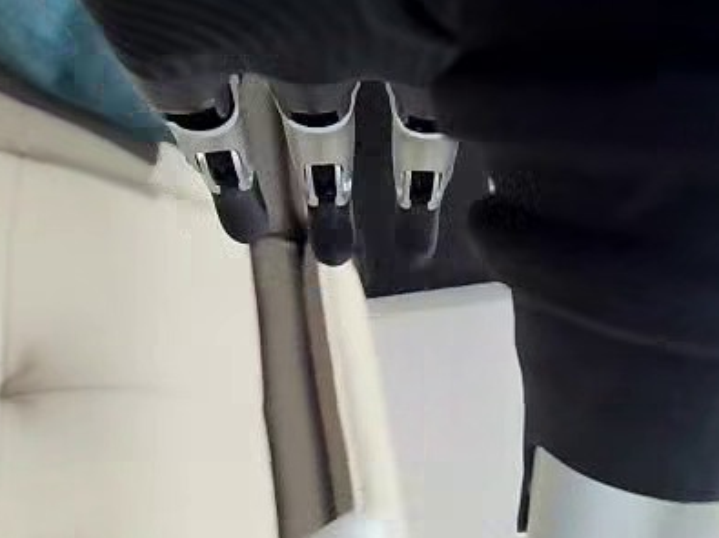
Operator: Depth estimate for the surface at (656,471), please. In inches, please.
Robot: 3 in
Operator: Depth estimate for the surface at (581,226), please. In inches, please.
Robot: 2 in
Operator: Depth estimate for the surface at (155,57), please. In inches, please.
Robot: 4 in
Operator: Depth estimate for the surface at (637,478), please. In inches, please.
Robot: 3 in
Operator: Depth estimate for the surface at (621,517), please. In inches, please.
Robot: 3 in
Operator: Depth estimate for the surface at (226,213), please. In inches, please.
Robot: 7 in
